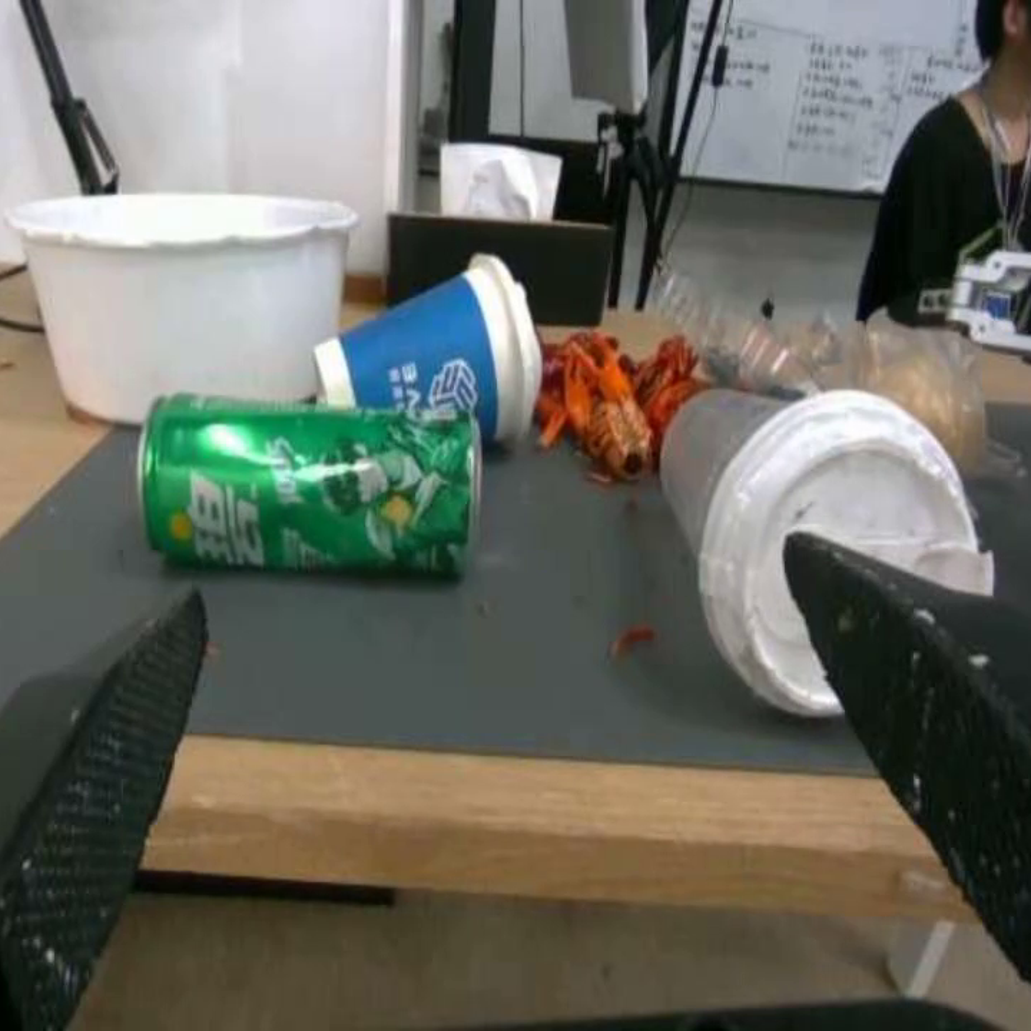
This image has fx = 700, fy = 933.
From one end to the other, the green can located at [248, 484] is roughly 5.5 in.
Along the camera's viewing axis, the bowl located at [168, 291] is 15.3 in out.
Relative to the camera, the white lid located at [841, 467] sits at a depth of 8.7 in.
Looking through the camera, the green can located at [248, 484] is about 11.2 in away.
